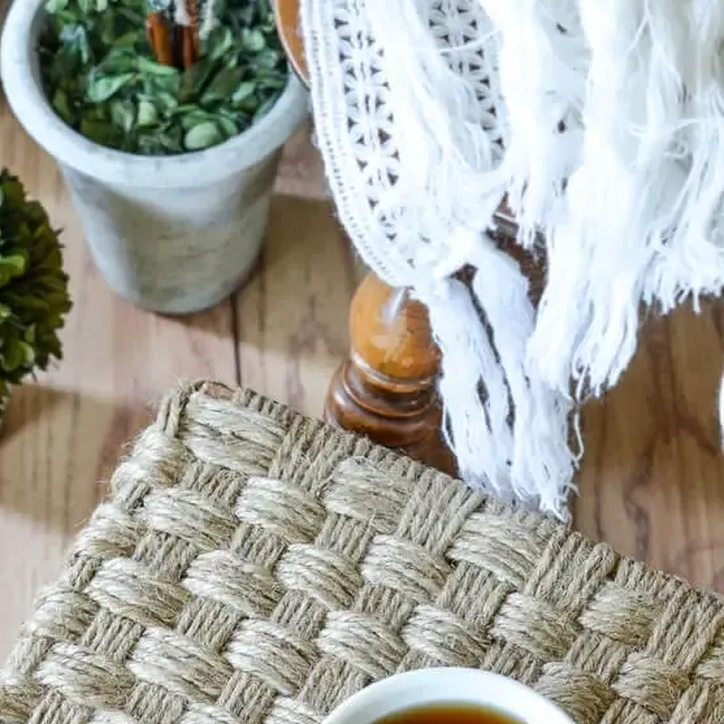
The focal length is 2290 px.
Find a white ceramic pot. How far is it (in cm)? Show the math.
Location: (155, 194)
Endpoints: (1, 59), (251, 268)
Size in the image = sqrt((251 - 1)**2 + (268 - 59)**2) = 326 px
Real size ~ 14.2 cm
Distance from the camera = focal length * real size / size in the image = 2290 * 14.2 / 326 = 99.7 cm
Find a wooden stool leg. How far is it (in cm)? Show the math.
Location: (390, 377)
Endpoints: (368, 274), (412, 459)
Size in the image = sqrt((412 - 368)**2 + (459 - 274)**2) = 190 px
Real size ~ 7.9 cm
Distance from the camera = focal length * real size / size in the image = 2290 * 7.9 / 190 = 95.2 cm
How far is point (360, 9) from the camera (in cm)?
78.7
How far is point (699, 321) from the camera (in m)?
1.092
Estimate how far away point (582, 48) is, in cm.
78.0
